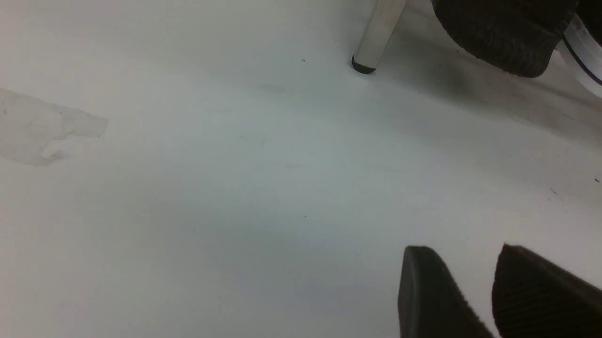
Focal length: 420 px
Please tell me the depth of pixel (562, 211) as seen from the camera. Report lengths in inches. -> I'd estimate 12 in.
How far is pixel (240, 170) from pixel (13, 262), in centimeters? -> They're about 12 cm apart.
